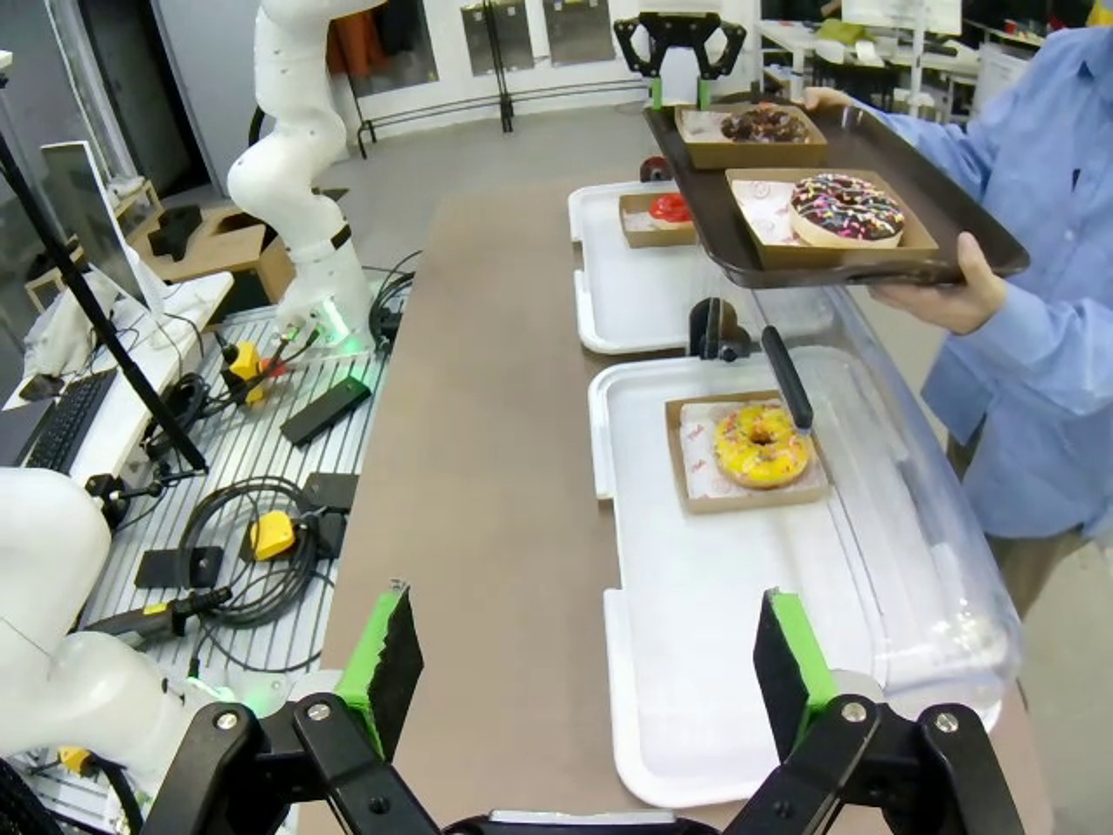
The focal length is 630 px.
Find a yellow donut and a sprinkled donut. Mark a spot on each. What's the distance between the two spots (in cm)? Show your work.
Yellow donut: at (759, 447), depth ≈ 57.2 cm
Sprinkled donut: at (844, 213), depth ≈ 45.4 cm
Gap in the image plane ≈ 19.7 cm
Depth gap = 57.2 − 45.4 = 11.8 cm
Distance = √(gap in the image plane² + depth gap²) = √(19.7² + 11.8²) = 23.0 cm
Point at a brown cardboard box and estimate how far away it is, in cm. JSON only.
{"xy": [809, 487], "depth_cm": 55.1}
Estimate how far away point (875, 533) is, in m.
0.520
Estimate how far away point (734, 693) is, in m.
0.442
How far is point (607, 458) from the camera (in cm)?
60.3
